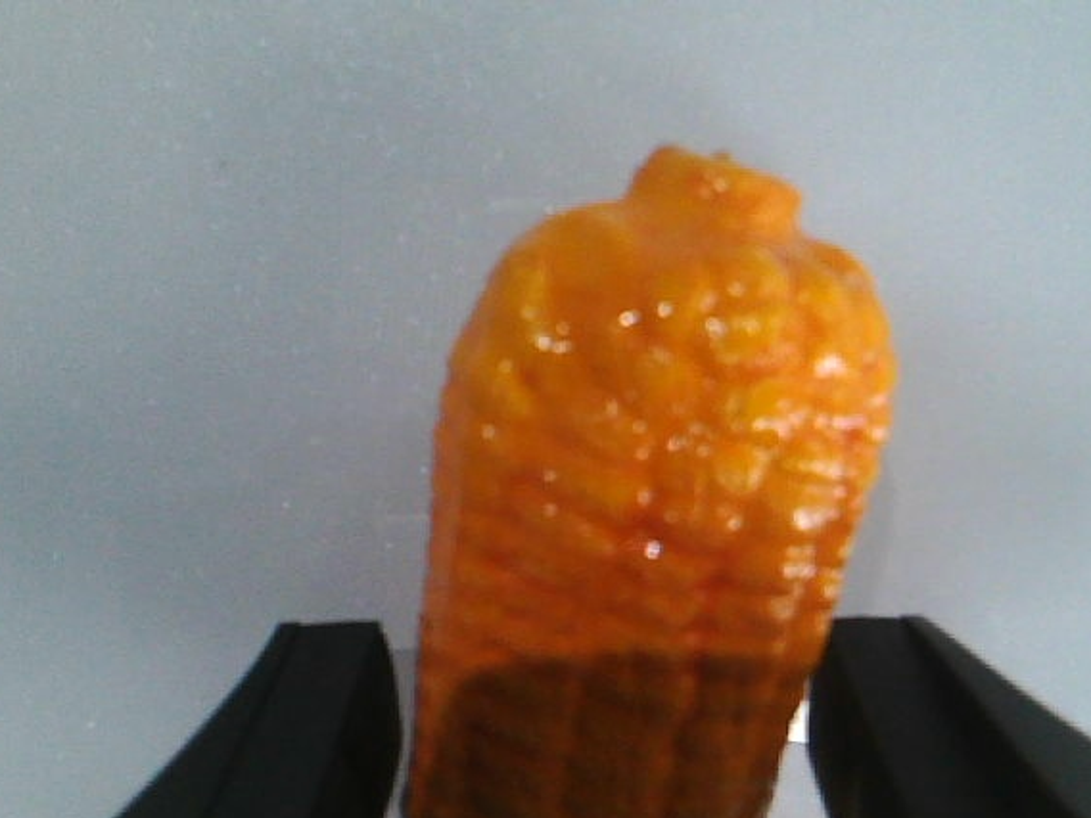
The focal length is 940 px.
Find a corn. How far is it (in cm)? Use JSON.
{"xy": [666, 422], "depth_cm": 8.2}
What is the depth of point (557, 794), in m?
0.092
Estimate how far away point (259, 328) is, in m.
0.127
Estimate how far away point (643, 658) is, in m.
0.088
